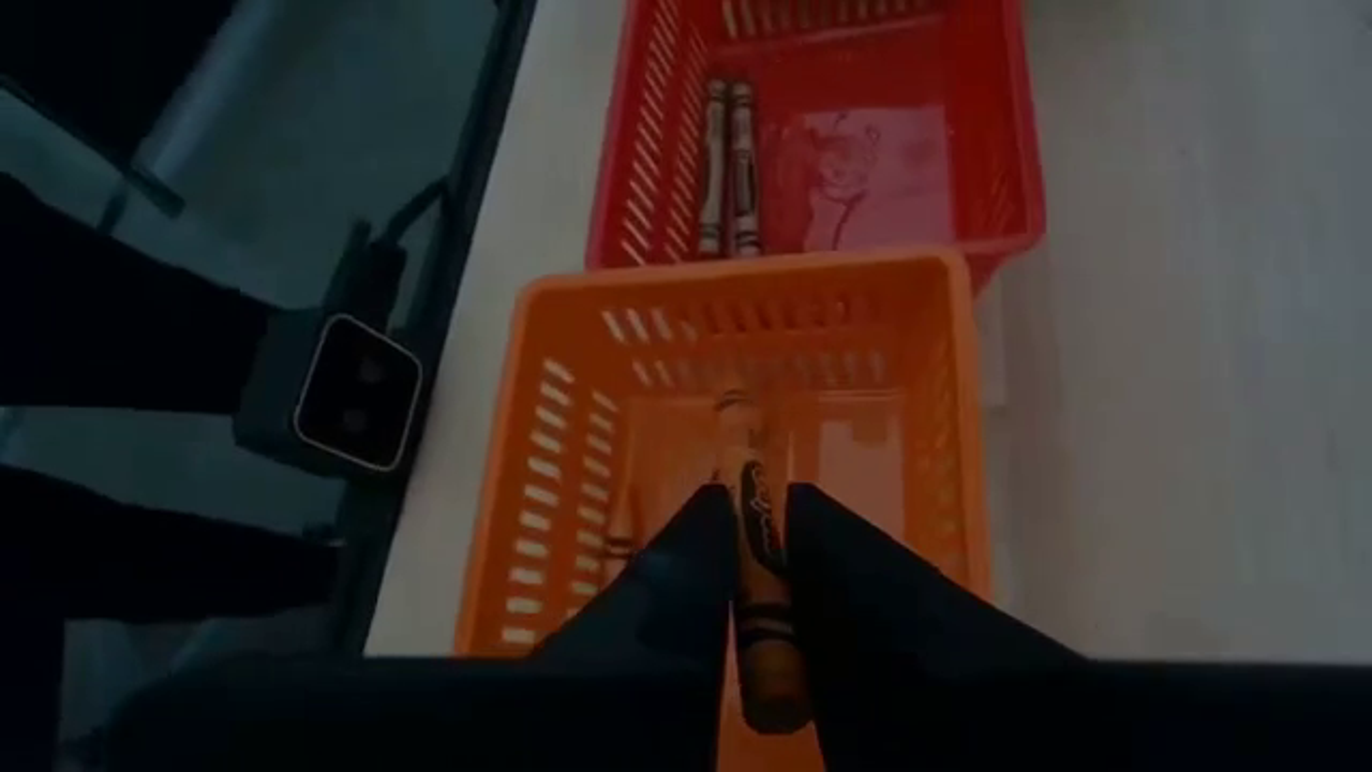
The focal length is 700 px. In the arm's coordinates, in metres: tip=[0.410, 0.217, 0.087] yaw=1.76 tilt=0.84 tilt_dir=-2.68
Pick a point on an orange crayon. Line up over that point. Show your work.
Orange crayon: pixel (764, 590)
Where the gripper would land: (756, 508)
Offset right in the image: about 0.004 m
Offset up in the image: about -0.016 m
Image right, in the arm's axes = (cos(yaw), sin(yaw)) = (cos(1.76), sin(1.76)) = (-0.188, 0.982)
Image up, in the arm's axes = (-sin(yaw), cos(yaw)) = (-0.982, -0.188)
Move = offset right * image right + offset up * image up = 0.004 * (-0.188, 0.982) + (-0.016) * (-0.982, -0.188) = (0.015, 0.007) m
New position = tip + move = (0.410, 0.217) + (0.015, 0.007) = (0.425, 0.224) m
Distance to move = sqrt(0.015^2 + 0.007^2) = 0.017 m
Lined up to begin with (within 0.02 m)? 0.017 < 0.02, so yes
